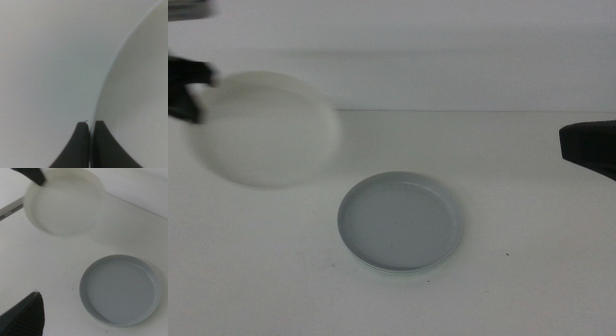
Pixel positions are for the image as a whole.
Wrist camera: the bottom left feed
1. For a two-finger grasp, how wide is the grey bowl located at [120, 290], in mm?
Maybe 180 mm.
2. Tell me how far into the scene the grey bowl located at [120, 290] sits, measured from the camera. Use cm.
Looks like 48.9 cm.
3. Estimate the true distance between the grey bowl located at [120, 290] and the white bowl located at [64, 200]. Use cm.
Roughly 24.6 cm in a straight line.
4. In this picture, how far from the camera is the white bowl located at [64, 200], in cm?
Roughly 49.0 cm from the viewpoint.
